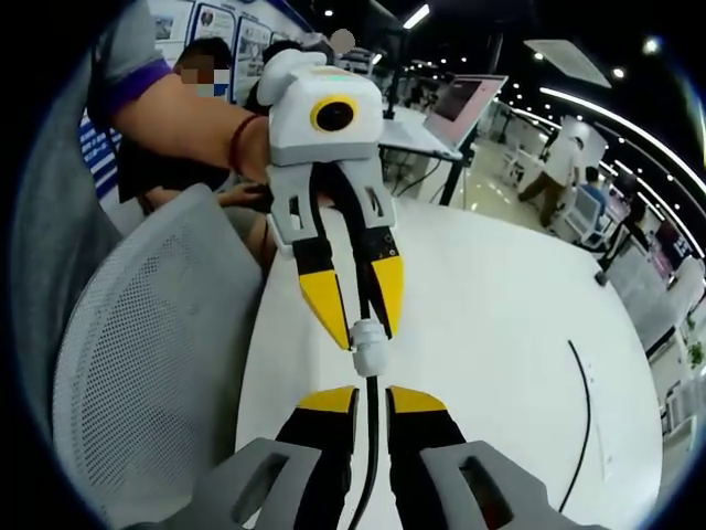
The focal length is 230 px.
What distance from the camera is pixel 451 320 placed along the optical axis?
321 mm

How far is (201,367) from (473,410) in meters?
0.315

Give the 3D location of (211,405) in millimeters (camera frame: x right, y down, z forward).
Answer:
(-162, 138, 182)

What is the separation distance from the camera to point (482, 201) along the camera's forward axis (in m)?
2.783

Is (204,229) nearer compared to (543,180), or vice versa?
(204,229)

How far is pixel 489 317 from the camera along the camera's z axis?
336 millimetres

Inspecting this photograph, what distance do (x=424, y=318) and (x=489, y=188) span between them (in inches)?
151.44

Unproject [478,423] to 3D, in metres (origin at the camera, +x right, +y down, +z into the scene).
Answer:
(0.139, 0.179, 0.217)

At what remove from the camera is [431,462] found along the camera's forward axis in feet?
0.153

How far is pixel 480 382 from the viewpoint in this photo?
25.7 cm

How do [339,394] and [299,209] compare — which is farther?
[299,209]

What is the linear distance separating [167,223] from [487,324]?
43.9 cm

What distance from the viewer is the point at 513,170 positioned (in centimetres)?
332.1

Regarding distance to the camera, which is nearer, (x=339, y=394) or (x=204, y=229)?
(x=339, y=394)

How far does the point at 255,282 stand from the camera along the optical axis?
12.03 inches

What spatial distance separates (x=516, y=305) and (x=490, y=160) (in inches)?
205.61

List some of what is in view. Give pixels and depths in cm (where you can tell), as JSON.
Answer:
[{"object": "gland", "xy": [370, 346], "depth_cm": 12.4}, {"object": "cable", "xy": [373, 442]}, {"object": "grey mesh chair", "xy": [142, 388]}]

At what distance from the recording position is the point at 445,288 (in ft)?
1.194
